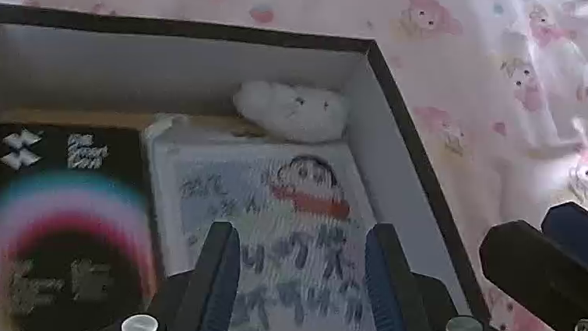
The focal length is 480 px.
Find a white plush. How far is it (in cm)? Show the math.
Pixel: (296, 107)
Edge pixels: (233, 105), (347, 121)
Size in pixels = sqrt((347 - 233)^2 + (121 - 105)^2) = 115 px
True size ≈ 9.5 cm
Depth = focal length * true size / size in pixels = 480 * 9.5 / 115 = 39.7 cm
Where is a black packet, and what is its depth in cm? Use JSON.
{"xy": [69, 229], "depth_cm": 26.1}
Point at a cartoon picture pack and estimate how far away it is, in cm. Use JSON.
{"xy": [279, 184], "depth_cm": 35.0}
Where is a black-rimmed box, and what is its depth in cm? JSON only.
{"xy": [178, 31], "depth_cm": 31.6}
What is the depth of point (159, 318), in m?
0.082
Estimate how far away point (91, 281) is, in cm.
24.9
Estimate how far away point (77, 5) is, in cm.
39.4
